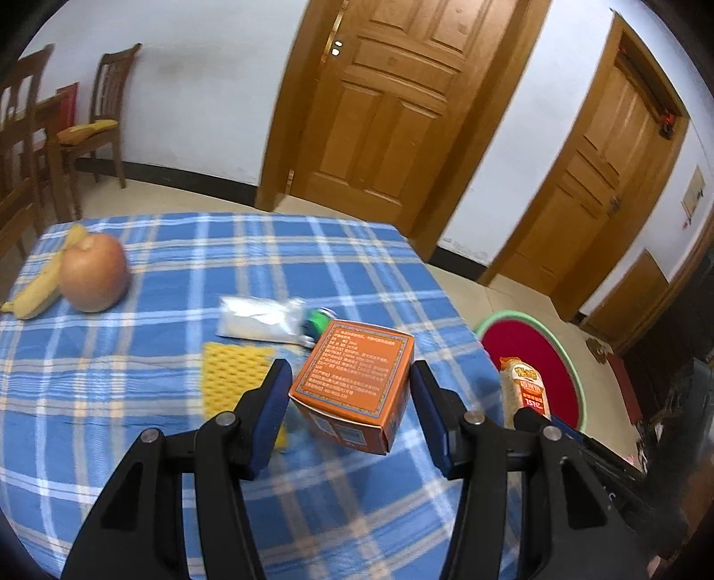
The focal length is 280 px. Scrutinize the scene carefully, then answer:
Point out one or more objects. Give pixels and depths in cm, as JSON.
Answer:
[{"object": "counter", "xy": [134, 402], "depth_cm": 13.8}]

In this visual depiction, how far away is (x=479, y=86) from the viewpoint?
0.967 m

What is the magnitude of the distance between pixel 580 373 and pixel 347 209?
1.839m

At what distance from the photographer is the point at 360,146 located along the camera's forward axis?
51.81 inches

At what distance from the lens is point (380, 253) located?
37.1 cm

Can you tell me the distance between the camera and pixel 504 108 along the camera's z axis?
866 millimetres

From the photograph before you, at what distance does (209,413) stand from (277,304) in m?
0.099

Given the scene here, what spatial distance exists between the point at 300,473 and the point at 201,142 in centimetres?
154.3

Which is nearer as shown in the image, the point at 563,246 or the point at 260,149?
the point at 260,149

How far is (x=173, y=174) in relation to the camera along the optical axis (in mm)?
1238

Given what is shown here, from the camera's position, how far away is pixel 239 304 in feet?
0.651

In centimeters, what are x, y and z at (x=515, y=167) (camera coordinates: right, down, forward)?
(77.9, -61.3, 104.9)

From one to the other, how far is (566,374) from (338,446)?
0.421 m

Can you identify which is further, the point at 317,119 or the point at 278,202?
the point at 278,202

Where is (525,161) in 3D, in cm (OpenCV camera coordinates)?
(82.9, -64.6, 101.4)

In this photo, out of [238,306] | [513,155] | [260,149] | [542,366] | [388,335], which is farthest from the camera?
[260,149]

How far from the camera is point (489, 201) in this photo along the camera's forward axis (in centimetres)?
119.4

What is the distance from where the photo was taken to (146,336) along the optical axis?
6.97 inches
